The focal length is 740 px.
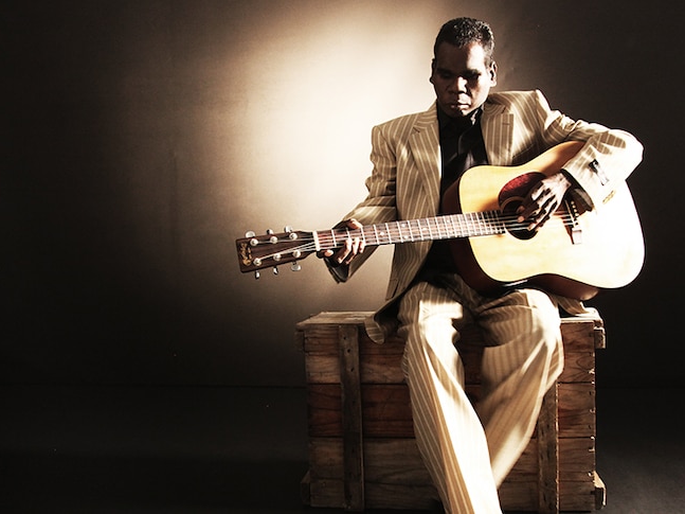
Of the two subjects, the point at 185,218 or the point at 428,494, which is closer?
the point at 428,494

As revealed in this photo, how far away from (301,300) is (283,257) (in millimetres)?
1871

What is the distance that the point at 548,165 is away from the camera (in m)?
2.43

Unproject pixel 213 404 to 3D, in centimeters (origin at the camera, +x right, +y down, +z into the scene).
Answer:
(-64, 73, 372)

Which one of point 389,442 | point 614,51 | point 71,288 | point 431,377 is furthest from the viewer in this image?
point 71,288

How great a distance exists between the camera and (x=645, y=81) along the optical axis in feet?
11.5

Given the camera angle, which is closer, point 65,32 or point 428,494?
point 428,494

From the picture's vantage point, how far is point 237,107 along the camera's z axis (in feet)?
12.8

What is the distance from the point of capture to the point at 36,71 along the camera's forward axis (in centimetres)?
406

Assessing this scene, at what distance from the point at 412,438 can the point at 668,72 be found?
7.41 ft

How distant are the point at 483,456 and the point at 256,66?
256 centimetres

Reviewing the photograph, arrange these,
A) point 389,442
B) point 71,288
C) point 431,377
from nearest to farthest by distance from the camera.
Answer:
point 431,377 < point 389,442 < point 71,288

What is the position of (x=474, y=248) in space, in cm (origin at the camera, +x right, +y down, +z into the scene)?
(40, -3, 223)

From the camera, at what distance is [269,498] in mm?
2540

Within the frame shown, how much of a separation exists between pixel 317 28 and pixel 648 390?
2475 millimetres

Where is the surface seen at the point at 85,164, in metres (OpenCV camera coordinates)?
(-1.38, -0.49, 4.06)

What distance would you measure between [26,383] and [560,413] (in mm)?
3128

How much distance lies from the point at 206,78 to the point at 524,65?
1633 millimetres

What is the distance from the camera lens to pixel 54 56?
13.2ft

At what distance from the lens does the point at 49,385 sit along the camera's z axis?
13.9 ft

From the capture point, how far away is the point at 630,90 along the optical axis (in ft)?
11.6

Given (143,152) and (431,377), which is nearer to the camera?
(431,377)

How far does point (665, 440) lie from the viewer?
9.57ft
